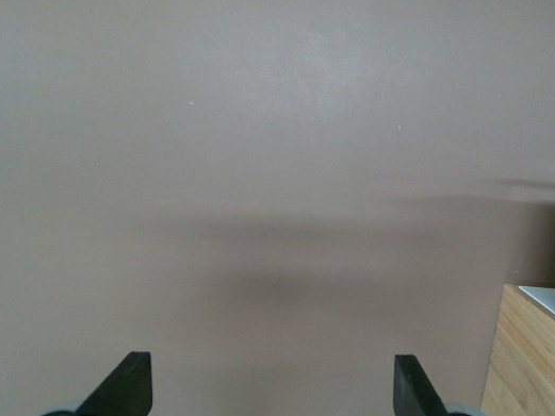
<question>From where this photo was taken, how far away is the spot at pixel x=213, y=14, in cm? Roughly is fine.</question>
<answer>52</answer>
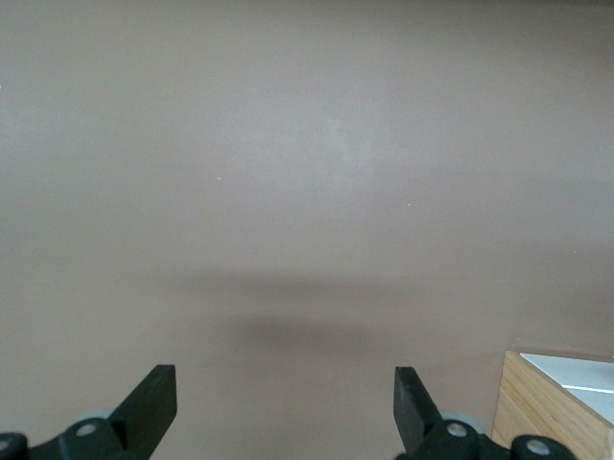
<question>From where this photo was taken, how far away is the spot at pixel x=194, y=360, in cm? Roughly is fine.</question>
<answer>56</answer>
